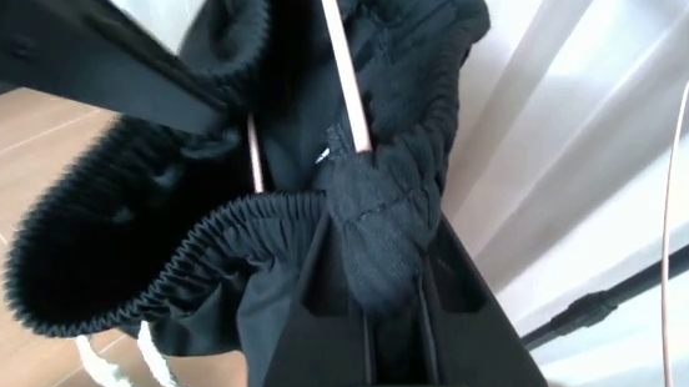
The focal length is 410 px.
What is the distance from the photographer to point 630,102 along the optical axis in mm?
570

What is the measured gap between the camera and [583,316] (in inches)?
18.69

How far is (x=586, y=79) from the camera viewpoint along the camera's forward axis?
23.25 inches

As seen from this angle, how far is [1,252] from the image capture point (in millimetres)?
1084

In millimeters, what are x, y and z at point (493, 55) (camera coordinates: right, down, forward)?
(246, -228, 663)

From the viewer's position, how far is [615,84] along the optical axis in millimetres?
568

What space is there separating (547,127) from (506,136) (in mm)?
77

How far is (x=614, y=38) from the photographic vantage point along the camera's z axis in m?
0.538

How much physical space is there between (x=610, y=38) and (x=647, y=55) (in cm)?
5.1

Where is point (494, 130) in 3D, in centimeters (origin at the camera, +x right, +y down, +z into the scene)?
(28.0, -11.7, 74.6)

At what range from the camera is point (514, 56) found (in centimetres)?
64.2

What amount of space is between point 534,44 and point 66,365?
1241 mm

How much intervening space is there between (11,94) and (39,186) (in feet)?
1.413

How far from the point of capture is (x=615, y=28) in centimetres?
53.1

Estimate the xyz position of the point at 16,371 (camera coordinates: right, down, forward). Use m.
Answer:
(-0.793, 0.430, 0.940)

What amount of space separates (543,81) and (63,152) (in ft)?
4.646

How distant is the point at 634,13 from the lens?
0.507m

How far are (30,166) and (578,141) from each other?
1503 millimetres
